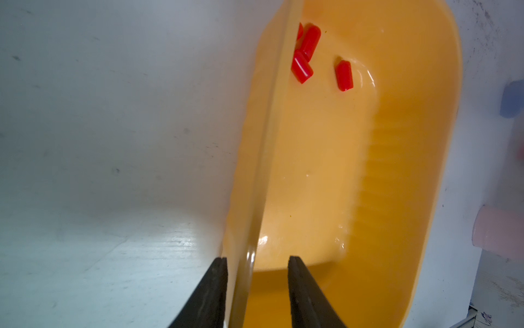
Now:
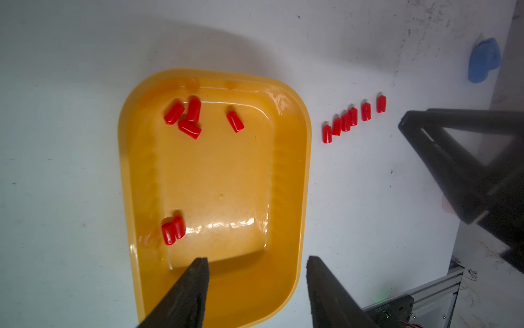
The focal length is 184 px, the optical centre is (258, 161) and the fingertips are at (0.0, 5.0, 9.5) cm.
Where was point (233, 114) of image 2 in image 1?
[347, 66]
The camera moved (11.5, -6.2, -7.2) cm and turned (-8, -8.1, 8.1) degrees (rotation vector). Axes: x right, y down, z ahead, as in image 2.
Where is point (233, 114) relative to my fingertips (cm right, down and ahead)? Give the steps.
Same point in image 1: (347, 66)
Lens distortion: small
Corrected for the turn = (347, 66) rotated by (8, 8.1, -8.1) degrees = (373, 4)
Shift in x = 373 − 233 = 140 px
Pixels from centre = 373 − 258 = 115 px
Depth = (focal length × move right − pixels from centre × move ahead) ÷ shift = (184 × 11.5 − 115 × (-7.2)) ÷ 140 = (2116 − (-828)) ÷ 140 = 2944 ÷ 140 = 21.0 cm
Right of the camera ≈ -2.9 cm
Down from the camera ≈ -5.1 cm
Offset = (right, down, depth) − fingertips = (-2.9, -5.1, 21.0) − (0.0, 5.0, 9.5) = (-2.9, -10.1, 11.5) cm
Between the fingers? no
